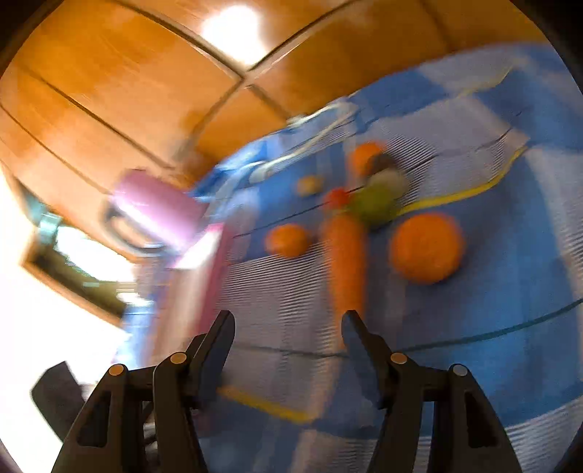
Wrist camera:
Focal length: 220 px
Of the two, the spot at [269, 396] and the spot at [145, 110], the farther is the spot at [145, 110].
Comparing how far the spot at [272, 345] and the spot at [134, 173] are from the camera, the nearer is the spot at [272, 345].
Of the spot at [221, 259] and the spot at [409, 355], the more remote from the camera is the spot at [221, 259].
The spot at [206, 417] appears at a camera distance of 7.0 inches.
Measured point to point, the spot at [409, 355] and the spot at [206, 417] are 8.1 inches apart.
